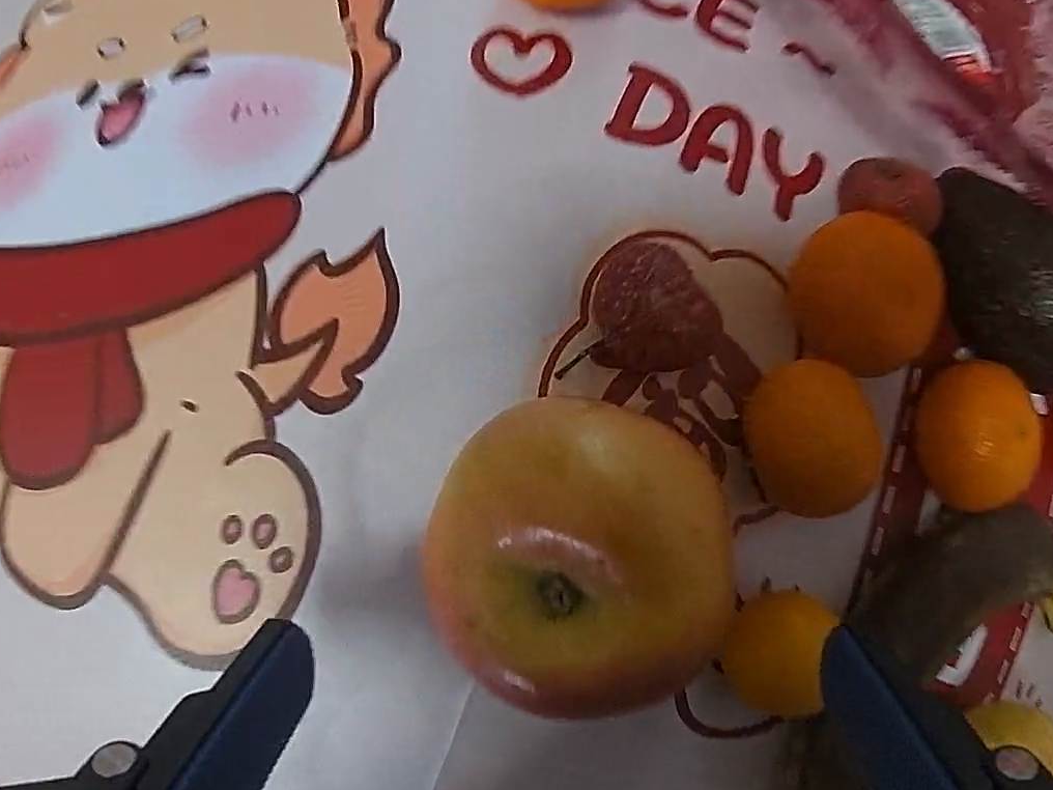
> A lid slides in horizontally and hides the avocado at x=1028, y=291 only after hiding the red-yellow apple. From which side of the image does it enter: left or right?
left
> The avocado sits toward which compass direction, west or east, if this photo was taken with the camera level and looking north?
east
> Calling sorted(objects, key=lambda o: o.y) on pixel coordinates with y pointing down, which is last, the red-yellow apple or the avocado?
the red-yellow apple
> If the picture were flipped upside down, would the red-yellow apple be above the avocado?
yes
